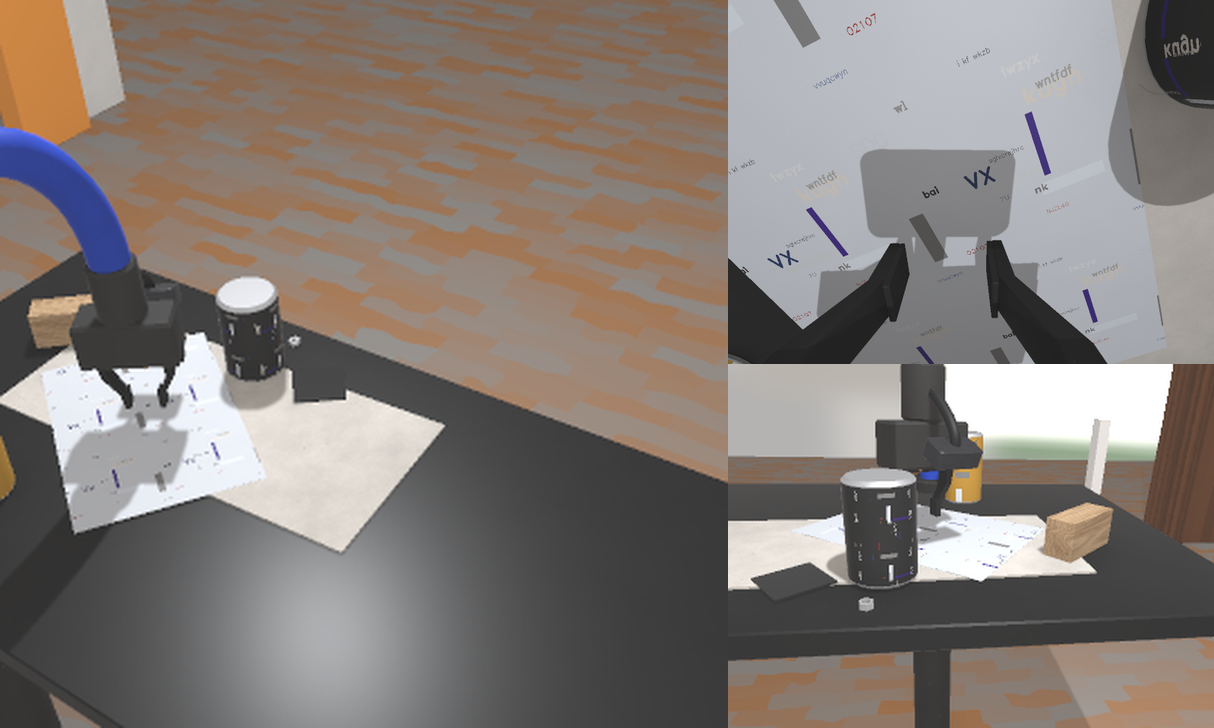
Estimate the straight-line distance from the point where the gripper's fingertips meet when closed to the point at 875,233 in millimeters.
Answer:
44

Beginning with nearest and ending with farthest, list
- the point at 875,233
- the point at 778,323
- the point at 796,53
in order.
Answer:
1. the point at 796,53
2. the point at 875,233
3. the point at 778,323

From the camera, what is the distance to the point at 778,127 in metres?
0.102

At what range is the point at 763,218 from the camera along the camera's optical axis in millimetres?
117

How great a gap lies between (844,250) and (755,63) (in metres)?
0.090

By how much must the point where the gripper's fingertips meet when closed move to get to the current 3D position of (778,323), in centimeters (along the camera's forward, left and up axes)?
(4.2, 10.8, -5.5)

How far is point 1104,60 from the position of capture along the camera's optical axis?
98 mm

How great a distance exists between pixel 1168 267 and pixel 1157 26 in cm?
13.2

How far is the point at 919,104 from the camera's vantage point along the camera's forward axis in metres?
0.101

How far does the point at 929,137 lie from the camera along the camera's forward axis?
10.7 cm

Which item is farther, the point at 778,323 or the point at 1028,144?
the point at 778,323

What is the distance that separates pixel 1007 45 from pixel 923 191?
73 mm

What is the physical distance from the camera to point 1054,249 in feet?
0.436

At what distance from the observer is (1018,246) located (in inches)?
5.17

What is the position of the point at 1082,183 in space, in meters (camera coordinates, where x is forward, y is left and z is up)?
(0.119, -0.055, -0.001)

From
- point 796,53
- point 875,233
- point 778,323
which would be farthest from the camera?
point 778,323

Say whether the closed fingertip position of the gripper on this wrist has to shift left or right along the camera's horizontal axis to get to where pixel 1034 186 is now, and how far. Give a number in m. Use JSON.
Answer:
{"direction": "right", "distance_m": 0.042}

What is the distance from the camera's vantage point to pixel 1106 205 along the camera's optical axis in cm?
12.4

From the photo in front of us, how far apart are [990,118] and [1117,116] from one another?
5.7cm

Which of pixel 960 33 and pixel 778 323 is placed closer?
pixel 960 33

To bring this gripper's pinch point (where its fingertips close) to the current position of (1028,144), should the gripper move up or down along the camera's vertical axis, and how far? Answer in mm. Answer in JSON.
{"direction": "up", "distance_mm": 51}

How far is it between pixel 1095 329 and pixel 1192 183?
0.109m

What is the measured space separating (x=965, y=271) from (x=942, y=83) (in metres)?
0.099

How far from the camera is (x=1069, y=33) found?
0.094 metres

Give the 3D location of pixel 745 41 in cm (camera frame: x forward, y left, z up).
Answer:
(9.0, 8.5, 5.3)

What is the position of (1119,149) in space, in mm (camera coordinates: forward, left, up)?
(113, -70, 15)
